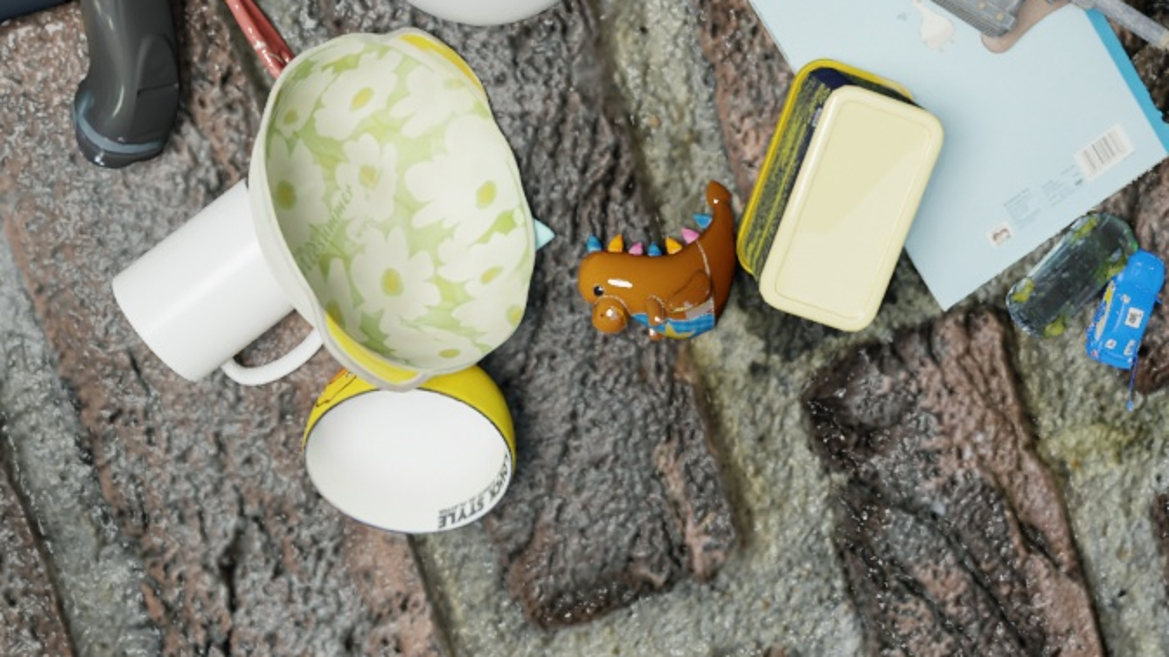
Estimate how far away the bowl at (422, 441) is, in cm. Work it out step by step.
Edges: (304, 450), (514, 450)
Actual size ≈ 11.9 cm
Size in the image = 514 − 304 = 210 px
Focal length ≈ 1590 px
Distance from the camera = focal length × actual size / size in the image = 1590 × 11.9 / 210 = 90.1 cm
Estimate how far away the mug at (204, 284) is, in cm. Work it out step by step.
Edges: (201, 209), (282, 378)
Actual size ≈ 10.4 cm
Size in the image = √((282 − 201)² + (378 − 209)²) = 187 px
Distance from the camera = focal length × actual size / size in the image = 1590 × 10.4 / 187 = 88.4 cm
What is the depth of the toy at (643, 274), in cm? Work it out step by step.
Edges: (579, 266), (738, 266)
Actual size ≈ 9.3 cm
Size in the image = 738 − 579 = 159 px
Distance from the camera = focal length × actual size / size in the image = 1590 × 9.3 / 159 = 93.0 cm
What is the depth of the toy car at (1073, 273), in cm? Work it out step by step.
Edges: (1121, 218), (1020, 327)
Actual size ≈ 9.1 cm
Size in the image = √((1121 − 1020)² + (327 − 218)²) = 149 px
Distance from the camera = focal length × actual size / size in the image = 1590 × 9.1 / 149 = 97.1 cm
